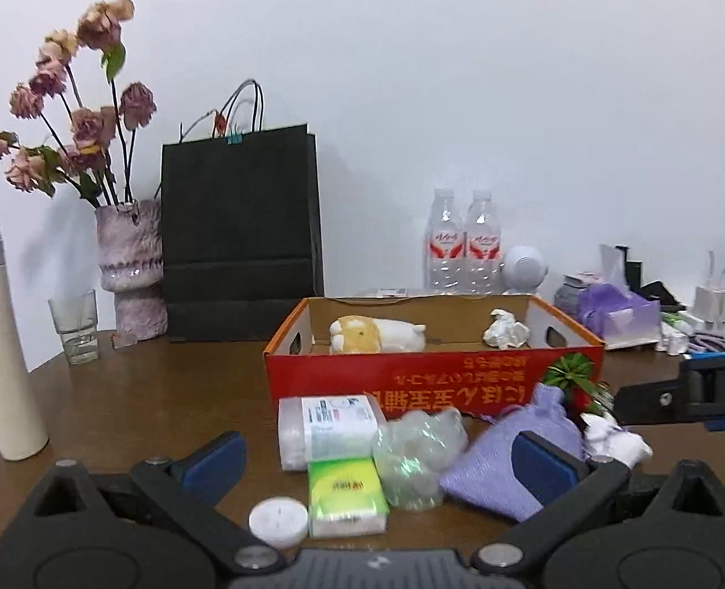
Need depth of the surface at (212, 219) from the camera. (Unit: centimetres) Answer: Estimated at 61.9 centimetres.
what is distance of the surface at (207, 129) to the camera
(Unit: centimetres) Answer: I'd say 63.8 centimetres.
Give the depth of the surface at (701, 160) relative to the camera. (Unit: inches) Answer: Looks like 26.6 inches.
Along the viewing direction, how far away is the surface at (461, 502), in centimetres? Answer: I'd estimate 26.4 centimetres.
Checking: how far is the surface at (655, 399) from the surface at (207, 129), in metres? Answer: approx 0.709 metres
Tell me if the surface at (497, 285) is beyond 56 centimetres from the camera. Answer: yes
